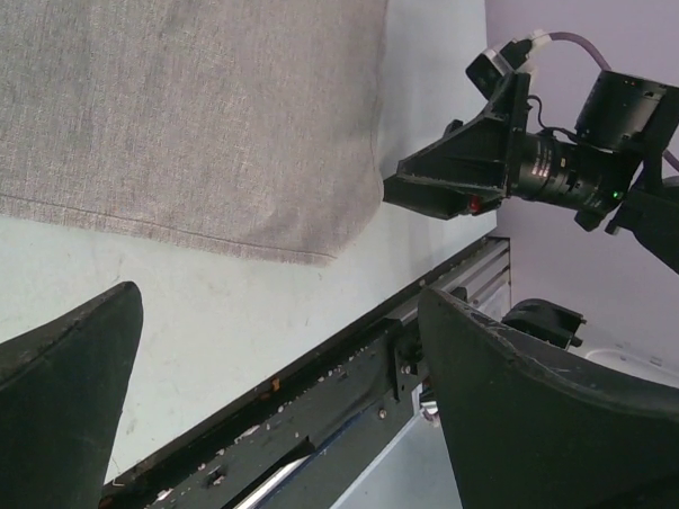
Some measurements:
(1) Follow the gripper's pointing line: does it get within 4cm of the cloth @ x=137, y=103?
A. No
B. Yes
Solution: A
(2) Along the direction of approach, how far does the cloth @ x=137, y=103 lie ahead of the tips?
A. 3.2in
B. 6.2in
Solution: B
